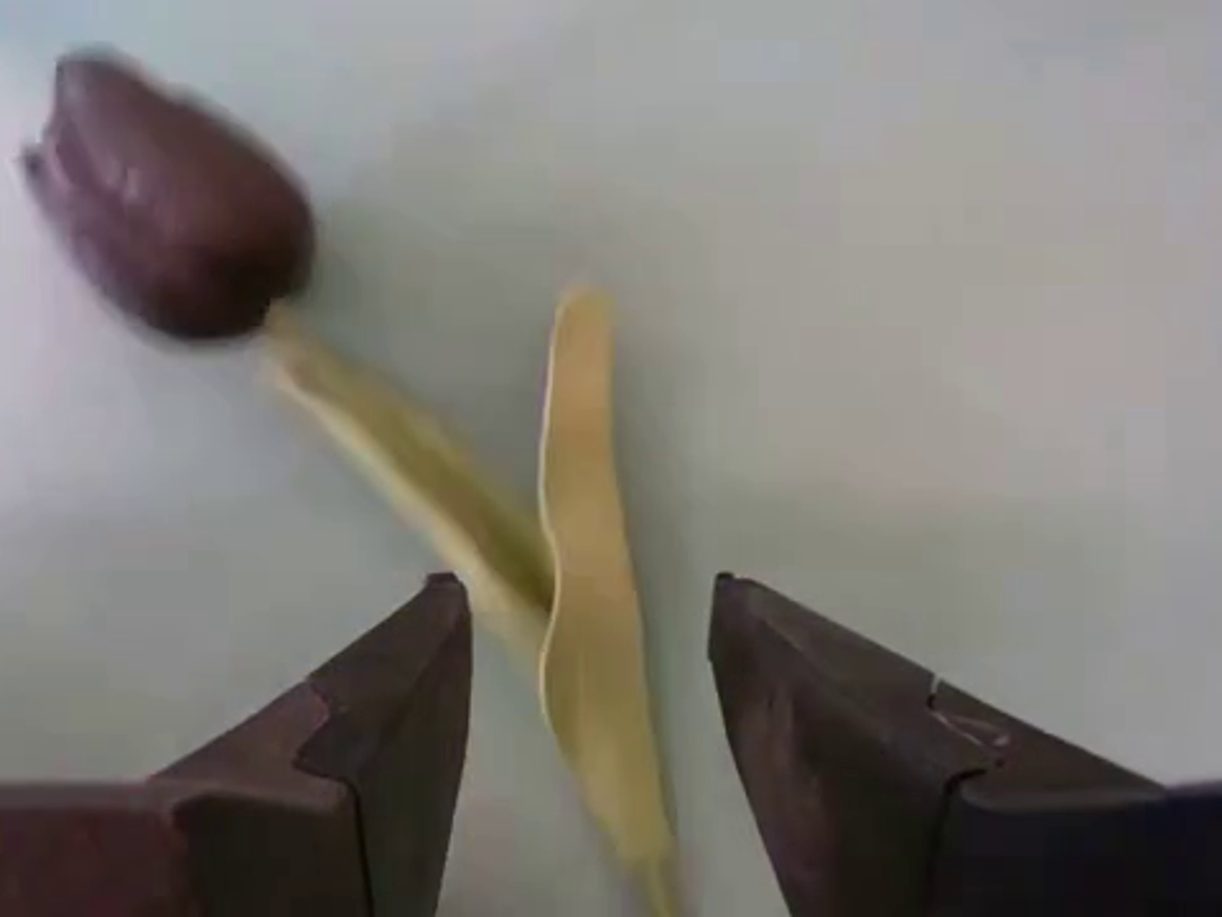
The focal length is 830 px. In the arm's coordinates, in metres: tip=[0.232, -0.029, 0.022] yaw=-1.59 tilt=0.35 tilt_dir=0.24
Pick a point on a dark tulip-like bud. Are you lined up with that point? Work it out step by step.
Dark tulip-like bud: at (171, 199)
Going straight down, the gripper lands at: (598, 584)
Gap right in the image ≈ -0.065 m
Gap up in the image ≈ 0.060 m
Image right, in the arm's axes = (cos(yaw), sin(yaw)) = (cos(-1.59), sin(-1.59)) = (-0.019, -1.000)
Image up, in the arm's axes = (-sin(yaw), cos(yaw)) = (1.000, -0.019)
Move = gap right * image right + gap up * image up = -0.065 * (-0.019, -1.000) + 0.060 * (1.000, -0.019) = (0.061, 0.064) m
New position = tip + move = (0.232, -0.029) + (0.061, 0.064) = (0.293, 0.035) m
Length of the move = sqrt(0.061^2 + 0.064^2) = 0.088 m
Lined up (within 0.02 m)? 0.088 >= 0.02, so no
